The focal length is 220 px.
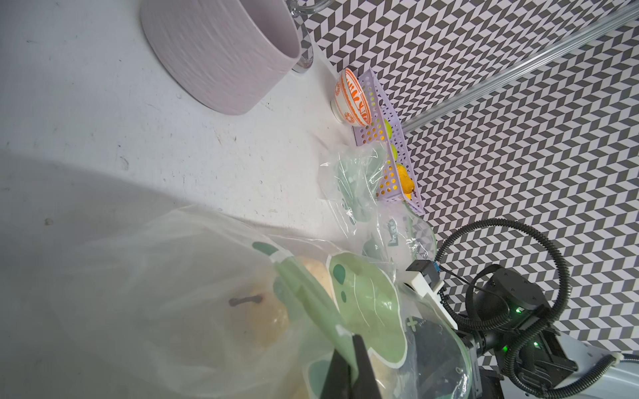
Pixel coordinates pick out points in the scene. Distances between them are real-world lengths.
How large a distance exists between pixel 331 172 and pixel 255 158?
172 mm

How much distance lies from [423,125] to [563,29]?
0.42 metres

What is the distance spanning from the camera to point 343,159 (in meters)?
0.40

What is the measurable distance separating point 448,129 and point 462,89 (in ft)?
0.42

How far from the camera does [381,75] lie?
65.8 cm

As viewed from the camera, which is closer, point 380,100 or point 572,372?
point 572,372

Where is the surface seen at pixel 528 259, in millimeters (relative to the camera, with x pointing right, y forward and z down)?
(554, 650, 123)

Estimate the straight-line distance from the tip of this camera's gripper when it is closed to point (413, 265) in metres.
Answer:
0.26

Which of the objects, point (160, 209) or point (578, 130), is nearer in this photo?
point (160, 209)

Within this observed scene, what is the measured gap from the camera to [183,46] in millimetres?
171

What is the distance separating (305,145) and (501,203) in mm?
669

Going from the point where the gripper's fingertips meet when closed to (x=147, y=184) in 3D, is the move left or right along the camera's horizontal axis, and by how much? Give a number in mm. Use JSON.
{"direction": "left", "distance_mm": 129}

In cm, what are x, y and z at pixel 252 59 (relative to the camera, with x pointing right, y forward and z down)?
(-6.8, 17.9, -11.6)

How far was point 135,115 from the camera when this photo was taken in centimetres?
15.6

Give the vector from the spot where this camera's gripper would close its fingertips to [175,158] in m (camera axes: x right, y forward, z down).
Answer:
(-0.125, 0.077, -0.090)

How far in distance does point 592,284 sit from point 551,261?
91 mm

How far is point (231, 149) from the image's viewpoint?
0.22 meters

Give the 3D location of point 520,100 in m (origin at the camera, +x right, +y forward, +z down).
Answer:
(0.589, 0.720, -0.343)

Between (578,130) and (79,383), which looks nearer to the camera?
(79,383)

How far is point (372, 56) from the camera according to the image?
596mm

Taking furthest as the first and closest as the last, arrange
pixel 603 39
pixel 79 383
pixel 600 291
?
pixel 603 39, pixel 600 291, pixel 79 383

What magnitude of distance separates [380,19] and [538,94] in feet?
1.85

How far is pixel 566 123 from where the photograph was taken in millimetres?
653

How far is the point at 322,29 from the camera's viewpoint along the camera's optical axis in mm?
507

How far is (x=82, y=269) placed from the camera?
4.56 inches

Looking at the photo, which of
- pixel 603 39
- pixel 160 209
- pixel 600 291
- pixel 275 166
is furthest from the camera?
pixel 603 39

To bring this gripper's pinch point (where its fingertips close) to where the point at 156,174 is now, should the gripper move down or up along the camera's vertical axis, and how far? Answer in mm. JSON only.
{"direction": "up", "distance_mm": 76}
